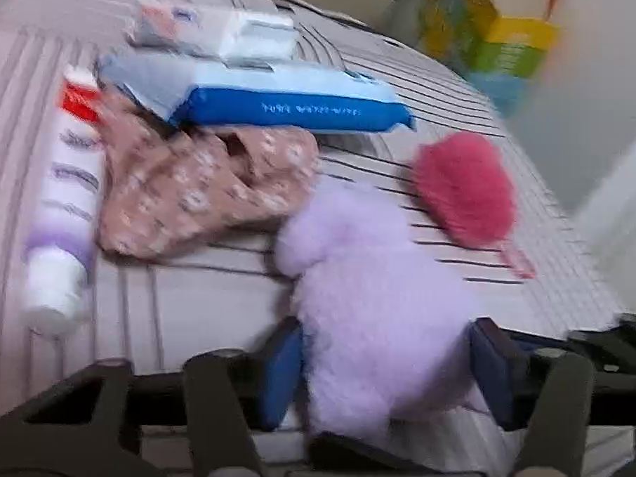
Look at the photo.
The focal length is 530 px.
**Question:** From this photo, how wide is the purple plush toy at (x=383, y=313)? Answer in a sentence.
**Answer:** The purple plush toy at (x=383, y=313) has a width of 51 millimetres.

